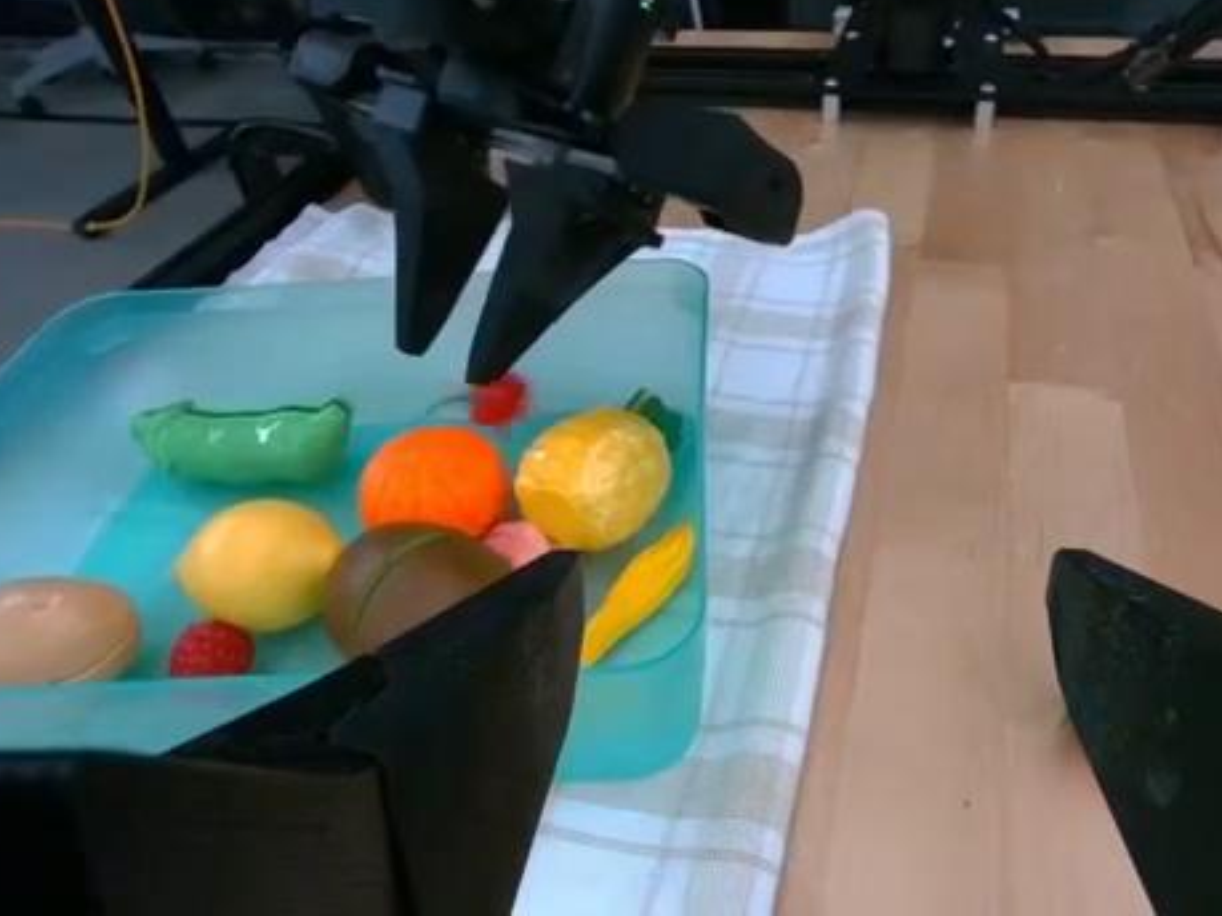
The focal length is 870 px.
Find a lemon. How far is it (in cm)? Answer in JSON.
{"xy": [254, 565], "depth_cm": 27.0}
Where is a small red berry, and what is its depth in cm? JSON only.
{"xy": [211, 651], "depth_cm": 26.5}
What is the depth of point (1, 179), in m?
2.697
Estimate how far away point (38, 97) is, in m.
3.183
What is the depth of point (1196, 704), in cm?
7.5
